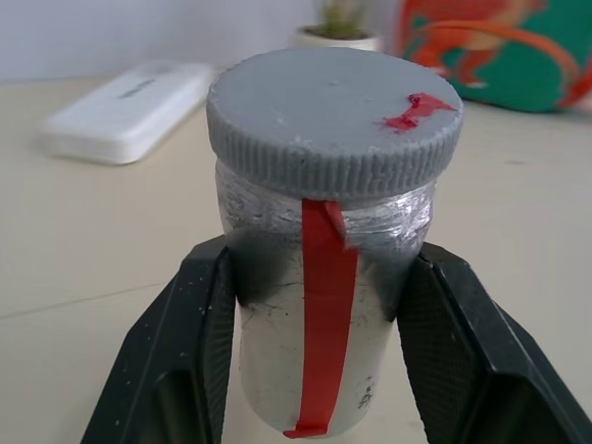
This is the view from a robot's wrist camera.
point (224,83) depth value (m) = 0.077
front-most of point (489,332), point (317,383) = point (489,332)
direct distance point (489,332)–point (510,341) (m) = 0.003
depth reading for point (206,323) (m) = 0.065
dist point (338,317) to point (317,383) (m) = 0.022
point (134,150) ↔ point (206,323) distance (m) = 0.260
